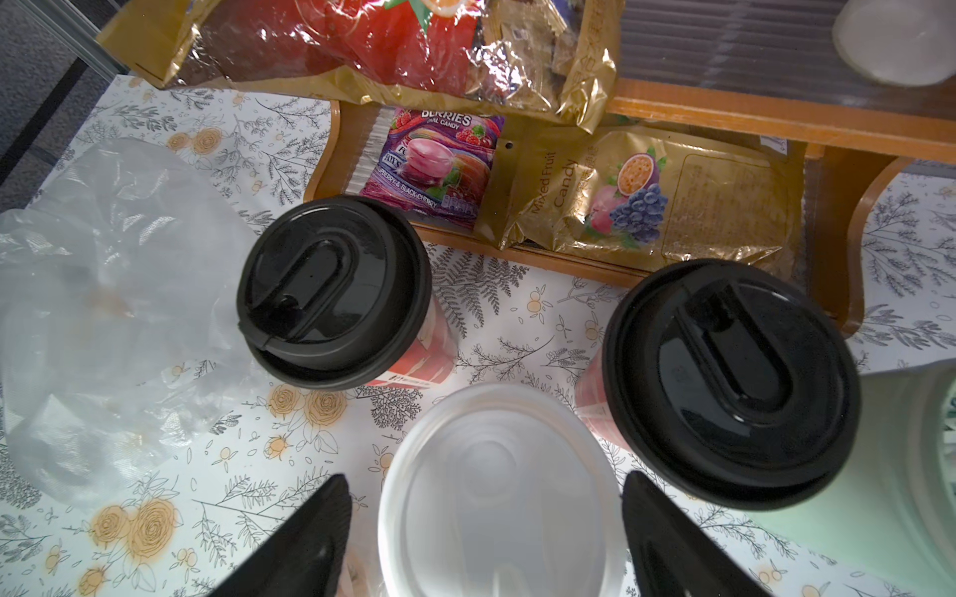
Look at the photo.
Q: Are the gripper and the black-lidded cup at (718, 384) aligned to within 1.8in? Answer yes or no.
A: no
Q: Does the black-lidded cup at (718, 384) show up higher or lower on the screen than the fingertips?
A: higher
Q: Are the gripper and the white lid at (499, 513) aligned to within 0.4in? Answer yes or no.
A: no
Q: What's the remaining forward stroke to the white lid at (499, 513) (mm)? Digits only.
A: 7
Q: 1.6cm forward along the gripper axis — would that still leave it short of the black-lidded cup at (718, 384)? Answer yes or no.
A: yes
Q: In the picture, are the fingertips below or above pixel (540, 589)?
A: above
